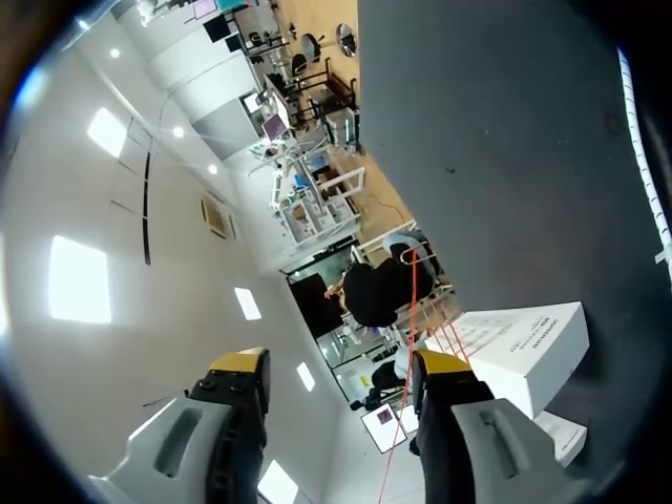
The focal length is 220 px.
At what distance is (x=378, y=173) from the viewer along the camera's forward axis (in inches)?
99.25

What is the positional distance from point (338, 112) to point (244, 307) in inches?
125.15

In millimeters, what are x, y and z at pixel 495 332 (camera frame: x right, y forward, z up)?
(196, 221, -97)

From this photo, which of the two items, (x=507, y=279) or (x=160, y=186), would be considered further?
(x=160, y=186)

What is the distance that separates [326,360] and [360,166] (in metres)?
5.000

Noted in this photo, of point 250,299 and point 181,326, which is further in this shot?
point 250,299

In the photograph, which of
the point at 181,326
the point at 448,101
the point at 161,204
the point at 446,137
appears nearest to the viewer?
the point at 448,101

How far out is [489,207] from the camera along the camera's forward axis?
0.224 meters

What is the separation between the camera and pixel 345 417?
442.0 centimetres

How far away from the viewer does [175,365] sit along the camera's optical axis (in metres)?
1.390

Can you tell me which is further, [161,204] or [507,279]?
[161,204]

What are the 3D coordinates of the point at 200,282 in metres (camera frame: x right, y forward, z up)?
(-1.842, 2.449, -0.343)

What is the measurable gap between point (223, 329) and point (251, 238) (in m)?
2.797

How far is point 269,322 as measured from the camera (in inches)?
159.05

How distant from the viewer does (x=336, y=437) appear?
11.765ft

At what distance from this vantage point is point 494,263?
258 mm

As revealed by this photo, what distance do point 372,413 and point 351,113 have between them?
3220 millimetres

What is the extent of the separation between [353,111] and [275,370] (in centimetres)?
390.2

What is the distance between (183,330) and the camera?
1.744 m

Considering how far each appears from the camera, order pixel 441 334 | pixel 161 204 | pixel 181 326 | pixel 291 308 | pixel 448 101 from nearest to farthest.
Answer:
1. pixel 448 101
2. pixel 441 334
3. pixel 181 326
4. pixel 161 204
5. pixel 291 308

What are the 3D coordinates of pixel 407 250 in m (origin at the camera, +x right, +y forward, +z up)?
(0.430, 1.391, 0.040)

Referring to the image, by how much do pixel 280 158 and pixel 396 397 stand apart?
11.929ft

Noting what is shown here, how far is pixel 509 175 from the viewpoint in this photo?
6.67 inches
